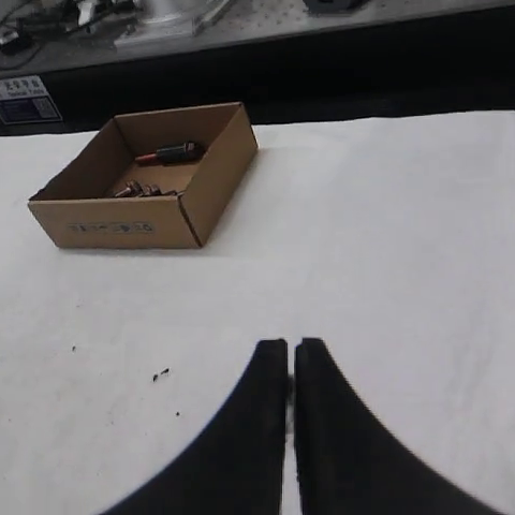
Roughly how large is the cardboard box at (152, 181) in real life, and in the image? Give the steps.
Actual size ≈ 18.1 cm
Edge pixels: (36, 194), (245, 172)
Size in the image = √((245 − 36)² + (194 − 172)²) = 210 px
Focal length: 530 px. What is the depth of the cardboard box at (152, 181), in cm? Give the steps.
Depth = focal length × actual size / size in the image = 530 × 18.1 / 210 = 45.7 cm
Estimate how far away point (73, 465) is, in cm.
30.3
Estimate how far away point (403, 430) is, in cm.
27.0
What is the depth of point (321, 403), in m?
0.088
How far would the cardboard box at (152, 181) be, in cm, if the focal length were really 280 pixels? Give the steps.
Depth = focal length × actual size / size in the image = 280 × 18.1 / 210 = 24.1 cm
